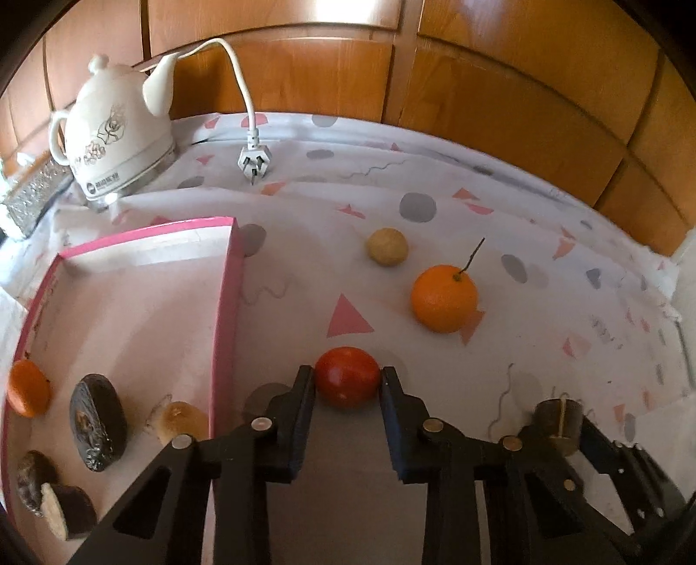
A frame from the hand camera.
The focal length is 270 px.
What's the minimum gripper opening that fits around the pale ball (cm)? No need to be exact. Around 3 cm across.
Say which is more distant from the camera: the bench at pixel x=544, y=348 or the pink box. Probably the bench.
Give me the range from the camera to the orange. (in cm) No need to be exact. The camera is 14 cm from the orange.
